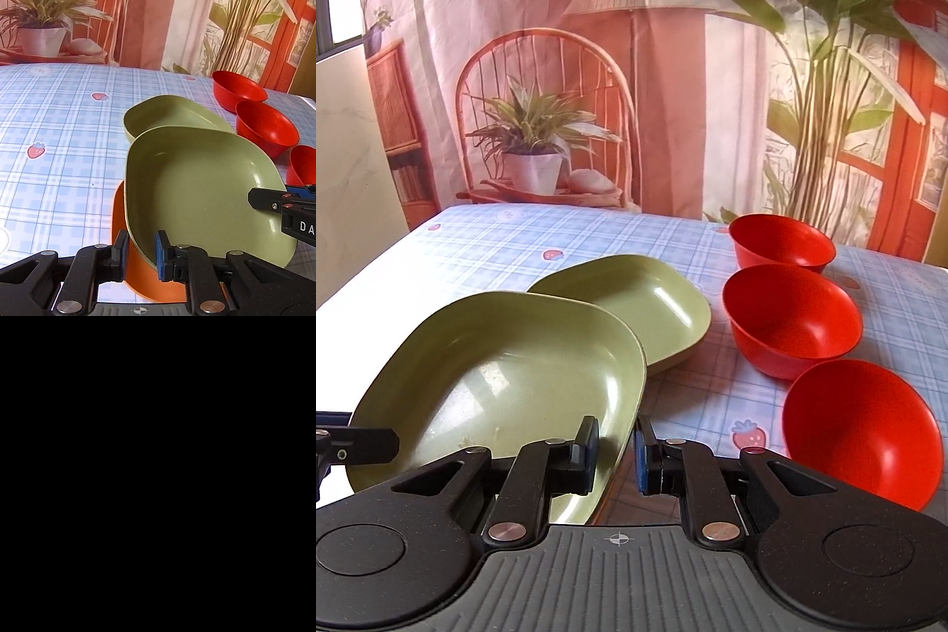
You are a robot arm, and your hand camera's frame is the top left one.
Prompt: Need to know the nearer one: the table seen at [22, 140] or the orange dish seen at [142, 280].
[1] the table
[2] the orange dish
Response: [2] the orange dish

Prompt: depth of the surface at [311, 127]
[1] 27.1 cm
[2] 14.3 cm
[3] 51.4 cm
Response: [3] 51.4 cm

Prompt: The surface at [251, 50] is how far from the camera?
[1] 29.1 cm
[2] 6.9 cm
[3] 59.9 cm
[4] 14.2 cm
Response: [3] 59.9 cm

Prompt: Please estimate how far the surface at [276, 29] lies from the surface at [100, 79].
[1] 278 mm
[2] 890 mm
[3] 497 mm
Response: [3] 497 mm

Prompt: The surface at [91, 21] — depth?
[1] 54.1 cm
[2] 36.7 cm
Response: [1] 54.1 cm

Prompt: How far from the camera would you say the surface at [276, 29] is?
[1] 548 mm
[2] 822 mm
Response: [1] 548 mm

